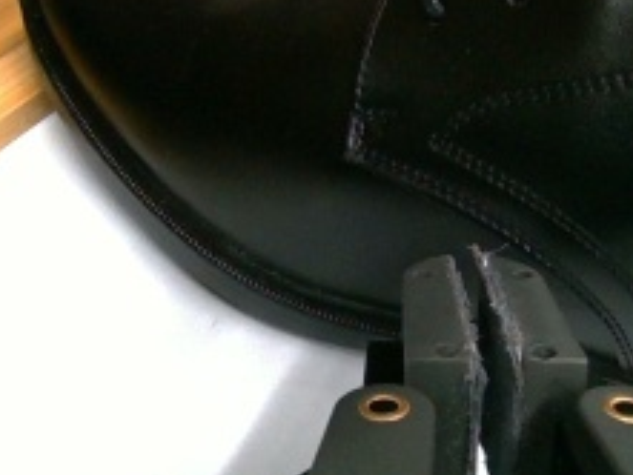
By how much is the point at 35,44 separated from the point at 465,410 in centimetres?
16.9

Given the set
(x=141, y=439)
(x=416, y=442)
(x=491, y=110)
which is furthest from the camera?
(x=141, y=439)

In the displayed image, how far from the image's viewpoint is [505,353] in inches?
3.06

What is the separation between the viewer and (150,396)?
0.532 feet

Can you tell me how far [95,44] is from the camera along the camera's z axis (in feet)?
0.578

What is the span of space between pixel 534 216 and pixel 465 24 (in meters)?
0.040

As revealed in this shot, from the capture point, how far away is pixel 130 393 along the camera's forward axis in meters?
0.162

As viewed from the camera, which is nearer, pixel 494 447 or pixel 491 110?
pixel 494 447

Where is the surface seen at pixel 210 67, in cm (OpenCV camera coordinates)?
(-2.4, -4.0, 15.5)

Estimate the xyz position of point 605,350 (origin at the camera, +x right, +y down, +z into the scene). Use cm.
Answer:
(5.4, 2.1, 10.8)

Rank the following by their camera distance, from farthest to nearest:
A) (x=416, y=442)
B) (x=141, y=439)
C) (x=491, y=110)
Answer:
(x=141, y=439)
(x=491, y=110)
(x=416, y=442)

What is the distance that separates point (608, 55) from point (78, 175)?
0.156m

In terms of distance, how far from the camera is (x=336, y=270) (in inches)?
5.61

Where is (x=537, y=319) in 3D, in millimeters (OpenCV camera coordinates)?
(30, 11, 81)

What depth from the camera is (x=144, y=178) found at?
171mm

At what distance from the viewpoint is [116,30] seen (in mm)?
174

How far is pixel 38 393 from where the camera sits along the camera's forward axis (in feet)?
0.530

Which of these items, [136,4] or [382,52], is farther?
[136,4]

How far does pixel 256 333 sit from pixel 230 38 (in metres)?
0.076

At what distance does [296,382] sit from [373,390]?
0.094 metres

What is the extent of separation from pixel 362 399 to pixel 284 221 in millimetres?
79

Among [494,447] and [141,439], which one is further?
[141,439]

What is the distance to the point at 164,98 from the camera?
161 millimetres
